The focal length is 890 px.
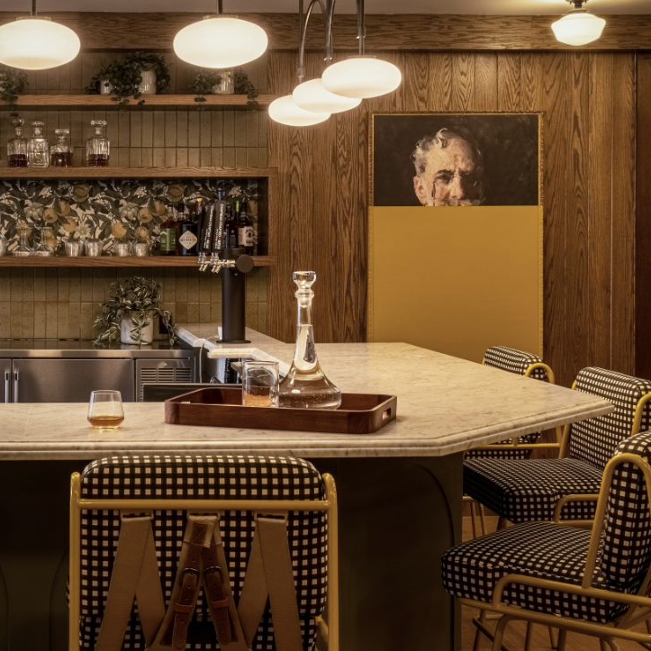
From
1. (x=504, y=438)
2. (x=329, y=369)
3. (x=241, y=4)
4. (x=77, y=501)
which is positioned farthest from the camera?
(x=241, y=4)

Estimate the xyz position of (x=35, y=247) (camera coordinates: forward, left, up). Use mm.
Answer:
(5116, 1664, 450)

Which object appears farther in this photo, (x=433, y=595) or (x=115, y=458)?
(x=433, y=595)

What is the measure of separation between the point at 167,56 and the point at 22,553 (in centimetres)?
365

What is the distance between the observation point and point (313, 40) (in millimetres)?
4921

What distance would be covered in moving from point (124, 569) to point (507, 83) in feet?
13.8

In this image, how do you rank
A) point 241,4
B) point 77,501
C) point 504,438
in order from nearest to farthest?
point 77,501
point 504,438
point 241,4

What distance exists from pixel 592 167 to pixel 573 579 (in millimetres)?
3641

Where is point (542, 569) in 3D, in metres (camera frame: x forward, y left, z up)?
(1.87, -0.46, -0.52)

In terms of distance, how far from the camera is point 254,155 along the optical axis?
5111mm

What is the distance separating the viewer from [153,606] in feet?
4.89

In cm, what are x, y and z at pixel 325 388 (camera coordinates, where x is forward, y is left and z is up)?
(208, 0, -15)

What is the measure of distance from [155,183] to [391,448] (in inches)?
146

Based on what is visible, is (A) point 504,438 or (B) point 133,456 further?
(A) point 504,438

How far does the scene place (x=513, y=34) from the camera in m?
4.91

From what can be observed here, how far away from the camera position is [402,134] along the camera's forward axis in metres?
4.96

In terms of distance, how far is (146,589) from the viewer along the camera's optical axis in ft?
4.86

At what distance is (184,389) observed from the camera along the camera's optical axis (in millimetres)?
2600

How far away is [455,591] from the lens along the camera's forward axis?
77.9 inches

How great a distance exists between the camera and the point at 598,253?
5.05 m

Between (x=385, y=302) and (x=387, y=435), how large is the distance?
3.19 m

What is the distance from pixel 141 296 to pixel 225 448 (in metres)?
3.30

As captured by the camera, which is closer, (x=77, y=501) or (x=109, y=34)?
(x=77, y=501)
